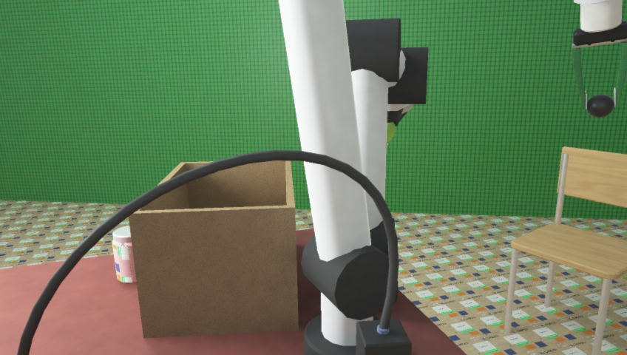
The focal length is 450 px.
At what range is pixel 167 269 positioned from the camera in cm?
72.3

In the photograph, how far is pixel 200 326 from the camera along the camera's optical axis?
0.75 meters

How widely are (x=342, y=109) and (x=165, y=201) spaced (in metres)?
0.46

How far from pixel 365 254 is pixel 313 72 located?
25.4 cm

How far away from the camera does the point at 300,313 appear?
0.81 m

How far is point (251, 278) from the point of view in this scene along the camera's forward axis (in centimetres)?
73.7

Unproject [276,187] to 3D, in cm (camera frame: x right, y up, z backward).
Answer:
(-9.0, -2.4, -108.2)

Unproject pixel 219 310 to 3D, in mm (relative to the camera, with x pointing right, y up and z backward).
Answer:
(-156, -223, -747)

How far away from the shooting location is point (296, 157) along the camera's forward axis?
0.46 m

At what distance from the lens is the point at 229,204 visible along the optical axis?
1084 mm

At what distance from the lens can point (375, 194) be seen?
1.593ft

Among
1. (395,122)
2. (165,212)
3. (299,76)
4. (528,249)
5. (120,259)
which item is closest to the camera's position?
(299,76)

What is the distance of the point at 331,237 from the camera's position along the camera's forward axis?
0.62 metres

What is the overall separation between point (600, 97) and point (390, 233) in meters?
0.60

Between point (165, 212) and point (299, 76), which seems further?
point (165, 212)

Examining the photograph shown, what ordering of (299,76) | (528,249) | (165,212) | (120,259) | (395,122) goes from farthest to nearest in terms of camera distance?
(528,249)
(395,122)
(120,259)
(165,212)
(299,76)

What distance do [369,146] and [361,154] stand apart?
1.9 centimetres

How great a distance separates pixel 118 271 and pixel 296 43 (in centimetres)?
65.4

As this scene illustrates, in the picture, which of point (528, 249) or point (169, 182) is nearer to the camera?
point (169, 182)

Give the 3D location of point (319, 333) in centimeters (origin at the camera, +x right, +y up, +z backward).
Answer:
(0.9, -24.2, -69.4)

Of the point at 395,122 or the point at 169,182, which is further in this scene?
the point at 395,122

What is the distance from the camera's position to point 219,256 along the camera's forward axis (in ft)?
2.37

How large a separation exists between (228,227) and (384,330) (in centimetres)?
31.0
